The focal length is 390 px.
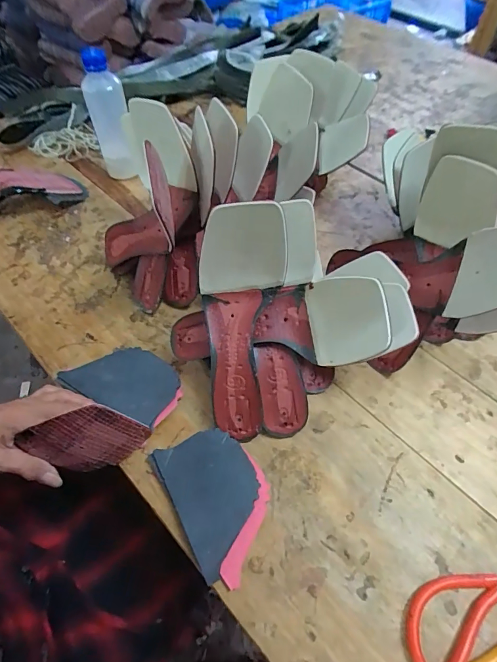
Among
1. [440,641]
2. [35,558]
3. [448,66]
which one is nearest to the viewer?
[440,641]

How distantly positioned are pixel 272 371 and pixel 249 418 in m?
0.056

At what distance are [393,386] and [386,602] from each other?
0.715 feet

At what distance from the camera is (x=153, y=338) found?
0.480m

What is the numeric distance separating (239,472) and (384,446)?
159 millimetres

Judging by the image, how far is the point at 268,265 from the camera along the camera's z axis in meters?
0.380

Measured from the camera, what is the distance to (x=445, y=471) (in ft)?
1.307

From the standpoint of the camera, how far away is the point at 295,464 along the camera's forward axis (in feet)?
1.302

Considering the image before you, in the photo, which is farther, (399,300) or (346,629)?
(399,300)

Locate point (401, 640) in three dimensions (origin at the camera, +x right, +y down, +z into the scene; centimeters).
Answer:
(12.9, 26.1, 31.2)

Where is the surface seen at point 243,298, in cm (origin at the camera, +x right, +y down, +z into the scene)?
(-0.5, -3.2, 40.3)

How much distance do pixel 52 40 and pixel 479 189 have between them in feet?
6.667

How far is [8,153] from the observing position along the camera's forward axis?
70.7 cm

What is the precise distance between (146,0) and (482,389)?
177.2cm

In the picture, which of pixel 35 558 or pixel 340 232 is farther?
pixel 340 232

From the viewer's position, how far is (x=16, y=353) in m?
1.244

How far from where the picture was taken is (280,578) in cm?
33.6

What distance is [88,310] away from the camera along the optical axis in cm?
50.8

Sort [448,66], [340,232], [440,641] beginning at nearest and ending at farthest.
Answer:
1. [440,641]
2. [340,232]
3. [448,66]

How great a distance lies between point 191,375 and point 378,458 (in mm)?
227

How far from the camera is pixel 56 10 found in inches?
64.28

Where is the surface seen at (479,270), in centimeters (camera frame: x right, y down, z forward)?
(22.7, -5.8, 38.7)
